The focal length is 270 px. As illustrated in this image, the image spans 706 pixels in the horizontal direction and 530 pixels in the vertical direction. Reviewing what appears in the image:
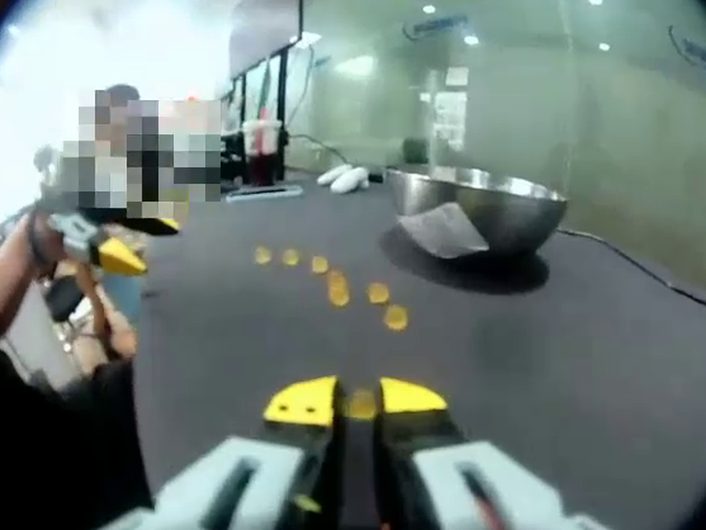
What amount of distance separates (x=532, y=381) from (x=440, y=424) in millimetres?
93

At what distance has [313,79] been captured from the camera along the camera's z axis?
1.054 metres

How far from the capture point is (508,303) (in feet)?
0.645

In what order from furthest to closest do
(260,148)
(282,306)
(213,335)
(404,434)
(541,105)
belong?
(260,148) > (541,105) > (282,306) > (213,335) > (404,434)

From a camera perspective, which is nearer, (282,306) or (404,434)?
(404,434)

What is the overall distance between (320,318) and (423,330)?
0.231ft

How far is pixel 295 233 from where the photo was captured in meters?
0.331

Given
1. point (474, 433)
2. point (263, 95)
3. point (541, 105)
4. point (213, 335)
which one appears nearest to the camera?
point (474, 433)

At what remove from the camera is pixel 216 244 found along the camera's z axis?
0.966 ft

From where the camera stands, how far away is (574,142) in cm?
37.6

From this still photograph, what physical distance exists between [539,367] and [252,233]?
33.5 centimetres

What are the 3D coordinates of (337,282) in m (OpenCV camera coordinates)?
(-0.013, 0.014, 0.222)

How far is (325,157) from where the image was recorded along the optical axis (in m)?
1.147

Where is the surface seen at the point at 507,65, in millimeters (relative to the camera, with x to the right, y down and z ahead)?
(372, -481, 427)

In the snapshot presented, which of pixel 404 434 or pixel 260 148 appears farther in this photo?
pixel 260 148

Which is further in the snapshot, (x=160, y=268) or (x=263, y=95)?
(x=263, y=95)

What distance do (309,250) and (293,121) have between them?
4.323 ft

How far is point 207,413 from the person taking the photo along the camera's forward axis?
0.329 ft

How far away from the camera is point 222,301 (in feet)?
0.624

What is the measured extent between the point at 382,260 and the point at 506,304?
128mm

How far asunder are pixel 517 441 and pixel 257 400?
0.128 metres

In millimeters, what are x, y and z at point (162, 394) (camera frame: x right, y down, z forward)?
(-102, 70, 103)

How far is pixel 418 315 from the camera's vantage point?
186mm
